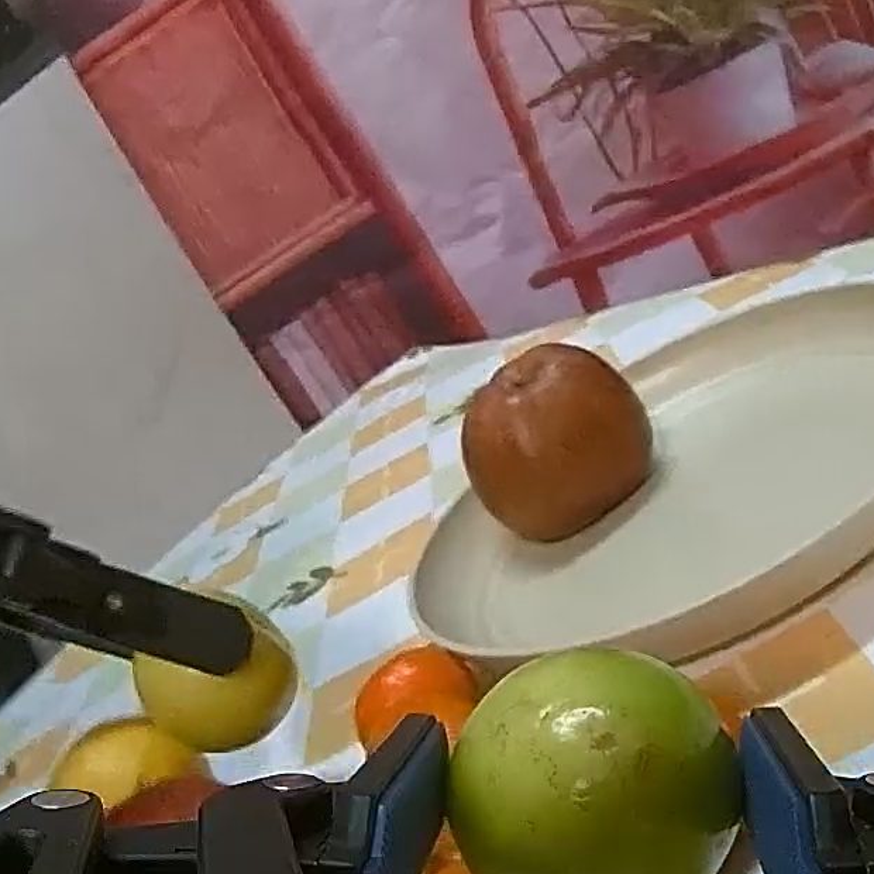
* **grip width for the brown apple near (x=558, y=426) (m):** 0.064
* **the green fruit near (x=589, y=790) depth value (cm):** 12.6
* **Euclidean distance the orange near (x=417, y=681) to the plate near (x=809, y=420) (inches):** 6.2
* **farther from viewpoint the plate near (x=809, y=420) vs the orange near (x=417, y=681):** plate
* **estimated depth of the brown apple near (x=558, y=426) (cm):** 34.5
